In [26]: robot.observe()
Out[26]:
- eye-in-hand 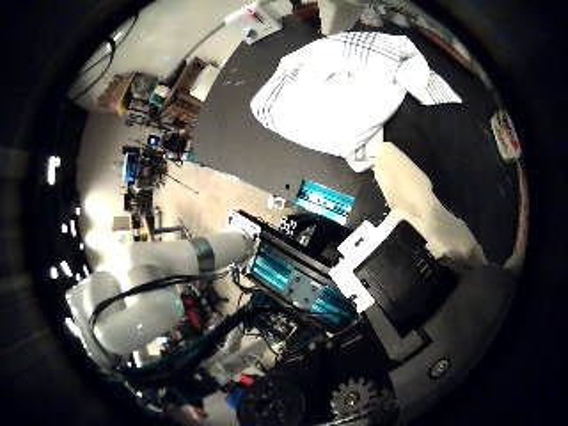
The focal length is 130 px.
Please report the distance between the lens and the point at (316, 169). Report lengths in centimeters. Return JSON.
{"value_cm": 21.6}
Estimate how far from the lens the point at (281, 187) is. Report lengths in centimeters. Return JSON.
{"value_cm": 24.9}
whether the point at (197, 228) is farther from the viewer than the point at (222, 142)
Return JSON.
{"value": true}
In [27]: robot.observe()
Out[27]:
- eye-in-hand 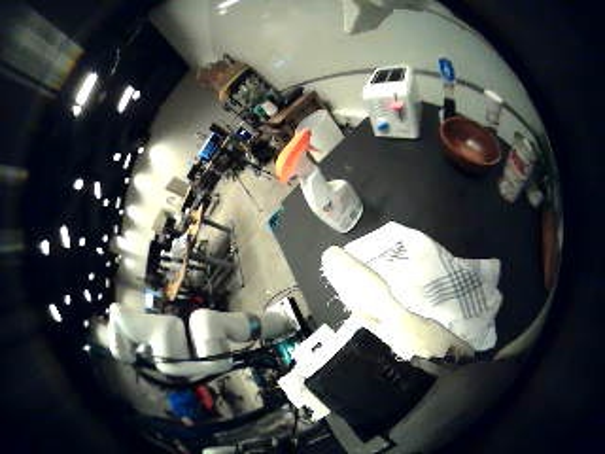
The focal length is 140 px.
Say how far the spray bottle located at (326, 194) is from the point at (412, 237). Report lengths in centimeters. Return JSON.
{"value_cm": 20.9}
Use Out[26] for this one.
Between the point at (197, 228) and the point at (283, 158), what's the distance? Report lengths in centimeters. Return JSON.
{"value_cm": 204.4}
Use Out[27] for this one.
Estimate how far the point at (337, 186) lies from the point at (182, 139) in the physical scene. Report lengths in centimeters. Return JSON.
{"value_cm": 586.2}
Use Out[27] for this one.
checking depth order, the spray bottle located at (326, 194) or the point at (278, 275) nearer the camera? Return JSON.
{"value": "spray bottle located at (326, 194)"}
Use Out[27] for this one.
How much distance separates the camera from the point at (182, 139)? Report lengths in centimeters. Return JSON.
{"value_cm": 344.2}
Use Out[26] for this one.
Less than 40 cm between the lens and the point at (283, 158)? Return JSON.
{"value": true}
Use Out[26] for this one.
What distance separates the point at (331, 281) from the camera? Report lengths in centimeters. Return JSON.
{"value_cm": 28.1}
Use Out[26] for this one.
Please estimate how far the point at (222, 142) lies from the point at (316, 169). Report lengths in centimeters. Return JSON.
{"value_cm": 28.3}
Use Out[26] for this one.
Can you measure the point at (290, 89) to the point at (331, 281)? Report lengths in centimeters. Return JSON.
{"value_cm": 42.8}
